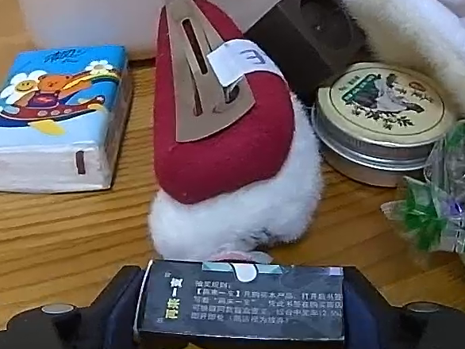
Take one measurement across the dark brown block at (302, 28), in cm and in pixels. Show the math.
True size ≈ 3.3 cm
Edge pixels: (280, 0), (338, 75)
Size in the image = √((338 − 280)² + (75 − 0)²) = 95 px
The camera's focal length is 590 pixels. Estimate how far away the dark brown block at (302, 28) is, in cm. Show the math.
Depth = focal length × true size / size in the image = 590 × 3.3 / 95 = 20.5 cm
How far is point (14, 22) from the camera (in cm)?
29.6
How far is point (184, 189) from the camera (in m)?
0.157
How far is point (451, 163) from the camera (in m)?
0.165
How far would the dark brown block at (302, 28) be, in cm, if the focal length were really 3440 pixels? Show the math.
Depth = focal length × true size / size in the image = 3440 × 3.3 / 95 = 119.5 cm
